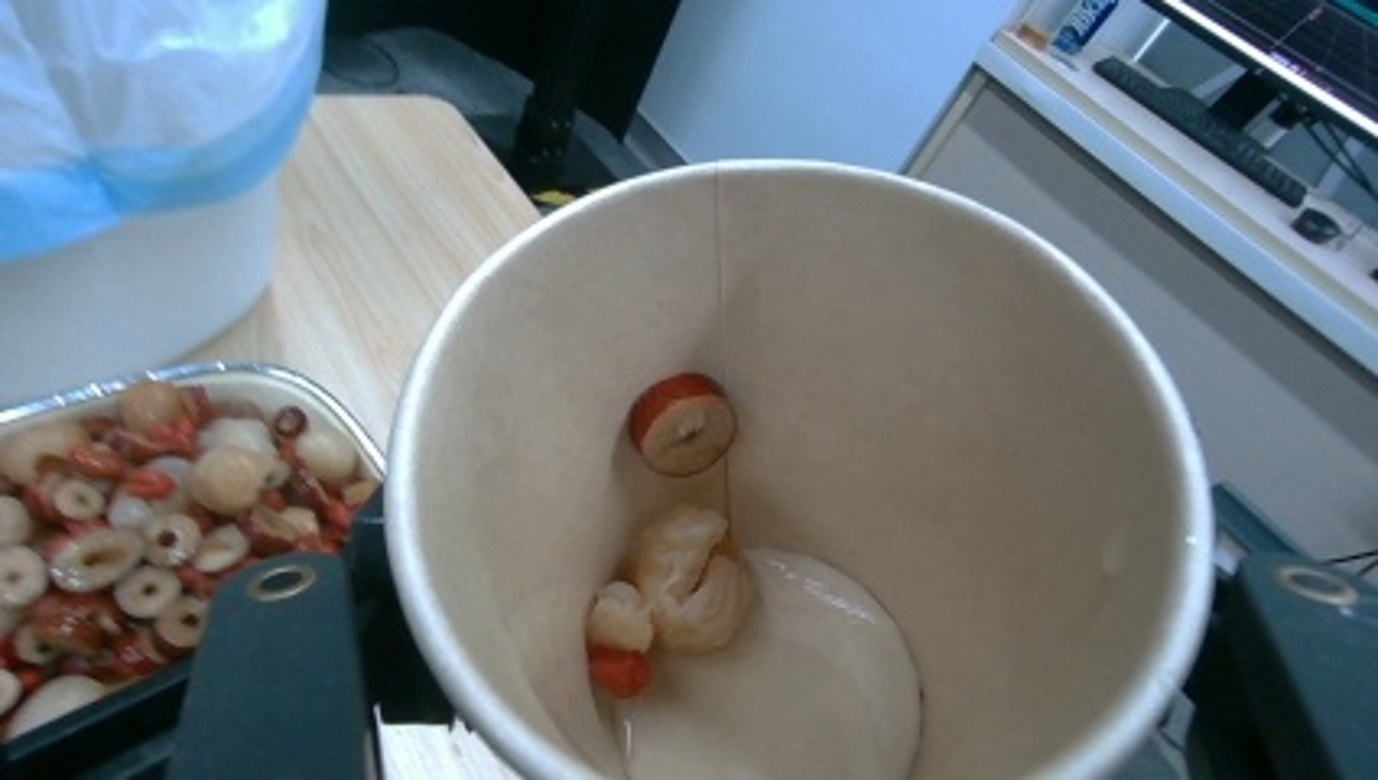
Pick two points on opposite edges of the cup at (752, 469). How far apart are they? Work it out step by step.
Physical size ~ 8.1 cm
Edge pixels: (388, 469), (1204, 469)
Apparent size = 1204 - 388 = 816 px
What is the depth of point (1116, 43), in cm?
163.9
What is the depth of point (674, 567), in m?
0.150
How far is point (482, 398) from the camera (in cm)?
8.8
